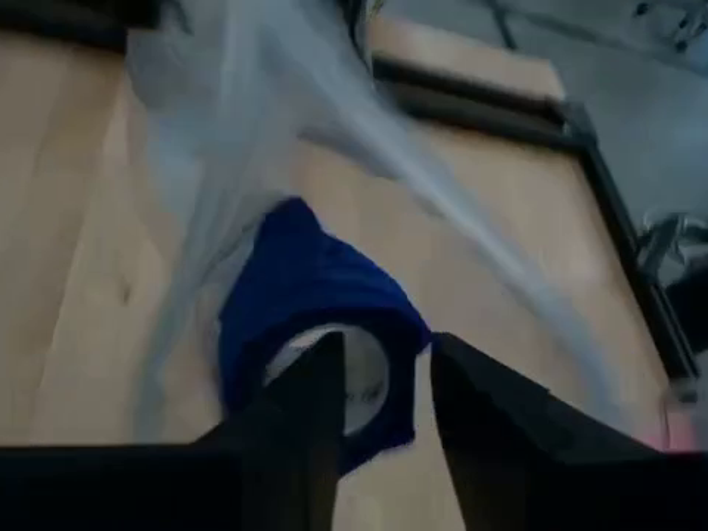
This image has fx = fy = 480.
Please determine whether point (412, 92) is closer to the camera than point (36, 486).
No.
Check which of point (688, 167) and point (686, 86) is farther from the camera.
Point (686, 86).
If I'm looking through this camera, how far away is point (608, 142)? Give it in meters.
2.37 m.
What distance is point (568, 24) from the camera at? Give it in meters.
2.91 m.
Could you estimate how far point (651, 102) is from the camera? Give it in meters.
2.75 m.
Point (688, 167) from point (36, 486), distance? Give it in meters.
3.07 m.
